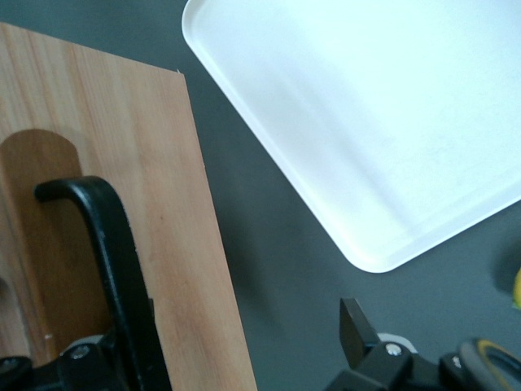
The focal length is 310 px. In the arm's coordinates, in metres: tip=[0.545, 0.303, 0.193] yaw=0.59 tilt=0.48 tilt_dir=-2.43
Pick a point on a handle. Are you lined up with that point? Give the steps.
Handle: at (114, 243)
Going straight down, the gripper lands at: (345, 211)
Gap right in the image ≈ -0.022 m
Gap up in the image ≈ 0.044 m (as if seen from straight overhead; perspective puts the point's pixel below the landing spot)
Image right, in the arm's axes = (cos(yaw), sin(yaw)) = (cos(0.59), sin(0.59)) = (0.831, 0.556)
Image up, in the arm's axes = (-sin(yaw), cos(yaw)) = (-0.556, 0.831)
Move = gap right × image right + gap up × image up = -0.022 × (0.831, 0.556) + 0.044 × (-0.556, 0.831) = (-0.043, 0.024) m
Goal = tip + move = (0.545, 0.303) + (-0.043, 0.024) = (0.502, 0.327) m
Distance to move = √((-0.043)² + 0.024²) = 0.049 m
Lined up (within 0.02 m)? 0.049 ≥ 0.02, so no
